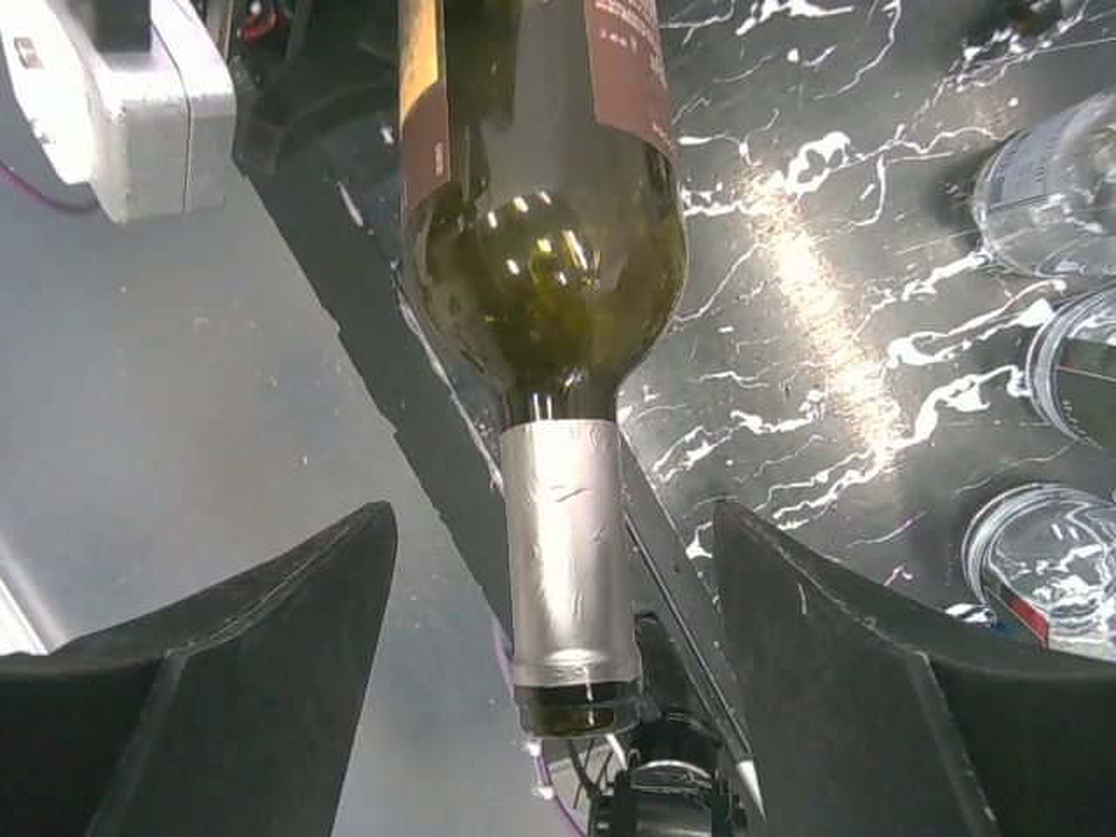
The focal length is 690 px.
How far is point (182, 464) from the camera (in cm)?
52.4
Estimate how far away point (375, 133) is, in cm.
45.2
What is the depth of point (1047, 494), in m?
0.406
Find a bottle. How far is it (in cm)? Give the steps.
Position in the image: (1043, 196)
Edge pixels: (1044, 122), (1044, 276)
Size in pixels = 276 − 122 = 154 px
True size ≈ 7.7 cm
Distance = focal length × true size ÷ size in pixels = 690 × 7.7 ÷ 154 = 34.5 cm
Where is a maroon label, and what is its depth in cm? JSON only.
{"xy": [625, 47], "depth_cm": 16.2}
